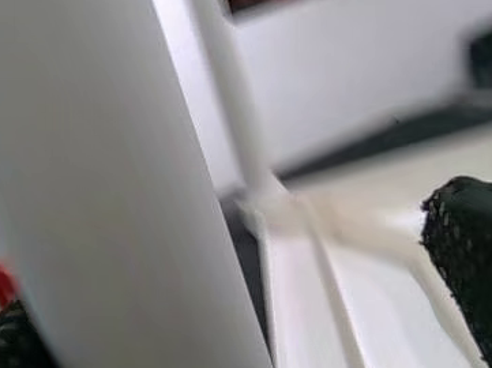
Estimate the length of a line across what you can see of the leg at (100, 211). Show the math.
Physical size ≈ 2.7 cm
Endpoints: (9, 255), (204, 161)
Apparent size = sqrt((204 - 9)^2 + (255 - 161)^2) = 216 px
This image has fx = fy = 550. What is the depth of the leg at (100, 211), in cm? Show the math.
Depth = focal length * physical size / apparent size = 550 * 2.7 / 216 = 6.9 cm
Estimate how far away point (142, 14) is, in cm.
6.7
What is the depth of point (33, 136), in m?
0.07
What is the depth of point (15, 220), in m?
0.07
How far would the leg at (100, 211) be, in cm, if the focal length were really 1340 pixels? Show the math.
Depth = focal length * physical size / apparent size = 1340 * 2.7 / 216 = 16.8 cm
